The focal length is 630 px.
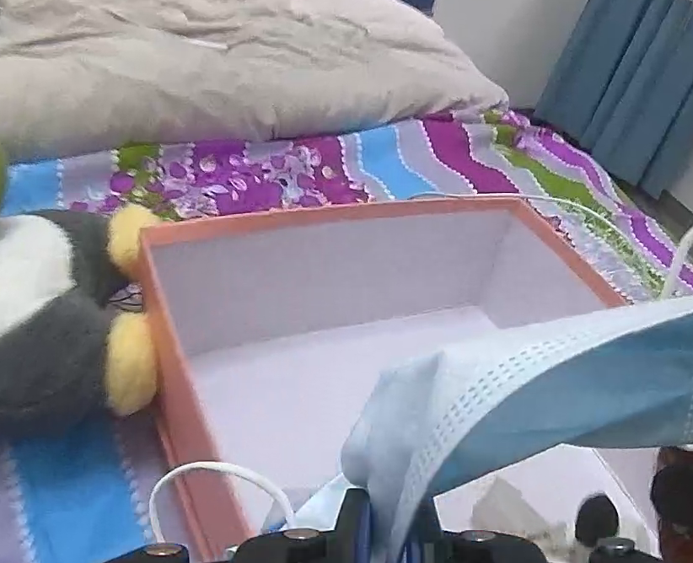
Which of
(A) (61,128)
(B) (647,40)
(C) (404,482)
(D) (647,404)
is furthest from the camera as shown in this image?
(B) (647,40)

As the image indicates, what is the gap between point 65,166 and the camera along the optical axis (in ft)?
1.852

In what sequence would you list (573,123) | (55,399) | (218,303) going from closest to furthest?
(55,399) < (218,303) < (573,123)

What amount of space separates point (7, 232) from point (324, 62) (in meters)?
0.552

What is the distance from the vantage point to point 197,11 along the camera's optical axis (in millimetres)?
869

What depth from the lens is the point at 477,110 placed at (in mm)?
899

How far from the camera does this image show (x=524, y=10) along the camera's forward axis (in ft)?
6.641

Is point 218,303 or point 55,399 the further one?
point 218,303

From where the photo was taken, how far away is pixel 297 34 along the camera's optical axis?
85.4 centimetres

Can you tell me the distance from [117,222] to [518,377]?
1.183 ft

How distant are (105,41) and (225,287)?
397mm

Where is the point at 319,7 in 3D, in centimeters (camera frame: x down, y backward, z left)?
(-47.0, -100.9, 5.1)

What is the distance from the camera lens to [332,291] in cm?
48.5

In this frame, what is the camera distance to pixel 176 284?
41.0 cm

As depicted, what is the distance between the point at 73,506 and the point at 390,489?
30.2cm

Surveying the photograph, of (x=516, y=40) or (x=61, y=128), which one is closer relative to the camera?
(x=61, y=128)

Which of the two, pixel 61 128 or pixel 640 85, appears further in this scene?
pixel 640 85

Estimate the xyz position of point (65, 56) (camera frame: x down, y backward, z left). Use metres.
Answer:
(-0.247, -0.602, 0.301)

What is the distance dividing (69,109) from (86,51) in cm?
9.8

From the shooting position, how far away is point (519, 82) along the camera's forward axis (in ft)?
7.512

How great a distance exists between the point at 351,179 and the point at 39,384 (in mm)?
440

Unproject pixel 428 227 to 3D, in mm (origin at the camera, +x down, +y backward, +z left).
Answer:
(-42, -488, -63)

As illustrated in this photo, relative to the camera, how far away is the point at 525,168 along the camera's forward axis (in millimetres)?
819
